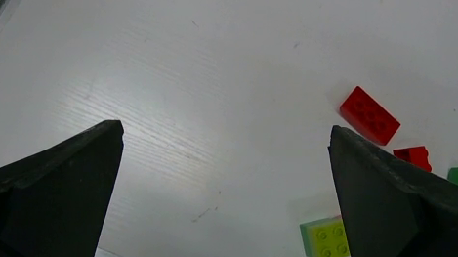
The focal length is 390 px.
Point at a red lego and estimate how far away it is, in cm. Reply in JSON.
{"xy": [359, 109], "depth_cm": 40.4}
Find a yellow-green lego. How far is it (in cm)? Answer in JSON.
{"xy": [324, 241], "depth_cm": 35.3}
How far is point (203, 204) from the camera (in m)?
0.379
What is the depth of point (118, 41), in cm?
40.2
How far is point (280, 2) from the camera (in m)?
0.443
